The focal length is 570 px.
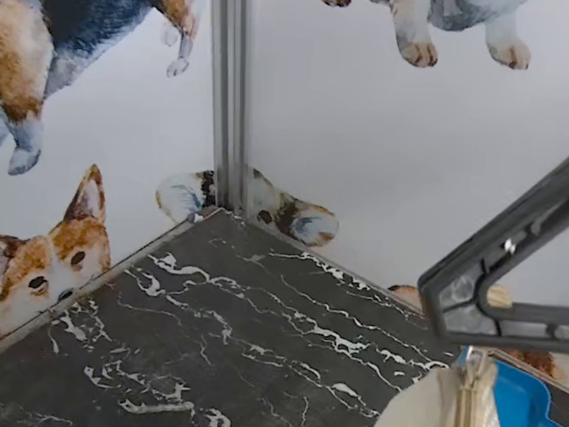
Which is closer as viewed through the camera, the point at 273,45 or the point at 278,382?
the point at 278,382

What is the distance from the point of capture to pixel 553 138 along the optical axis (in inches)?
21.75

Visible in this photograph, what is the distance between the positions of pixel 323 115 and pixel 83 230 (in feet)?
0.95

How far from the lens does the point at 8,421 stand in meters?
0.54

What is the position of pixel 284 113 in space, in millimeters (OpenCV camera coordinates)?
(10, -112, 761)

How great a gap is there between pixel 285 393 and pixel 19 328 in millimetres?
271

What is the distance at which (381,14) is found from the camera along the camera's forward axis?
2.056 ft

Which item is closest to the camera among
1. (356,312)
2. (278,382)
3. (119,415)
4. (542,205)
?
(542,205)

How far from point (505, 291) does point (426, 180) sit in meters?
0.53

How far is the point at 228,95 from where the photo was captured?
30.34 inches

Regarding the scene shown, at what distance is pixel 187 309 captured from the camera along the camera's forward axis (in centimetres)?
66.1

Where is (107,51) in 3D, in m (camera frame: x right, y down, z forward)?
(-0.155, -0.138, 0.631)

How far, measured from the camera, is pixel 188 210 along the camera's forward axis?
81.2cm

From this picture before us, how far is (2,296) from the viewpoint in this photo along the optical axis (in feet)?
2.06

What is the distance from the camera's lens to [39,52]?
0.58 meters

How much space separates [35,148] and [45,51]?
0.267 ft

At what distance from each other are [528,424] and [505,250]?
486mm

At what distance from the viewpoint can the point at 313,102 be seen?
727 millimetres

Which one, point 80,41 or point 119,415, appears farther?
point 80,41

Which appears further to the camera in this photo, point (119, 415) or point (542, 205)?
point (119, 415)

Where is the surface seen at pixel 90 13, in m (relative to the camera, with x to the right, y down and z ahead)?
(-0.160, -0.160, 0.603)

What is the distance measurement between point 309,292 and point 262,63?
0.27 metres

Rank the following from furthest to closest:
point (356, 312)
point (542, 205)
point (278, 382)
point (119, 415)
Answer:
point (356, 312) > point (278, 382) > point (119, 415) > point (542, 205)
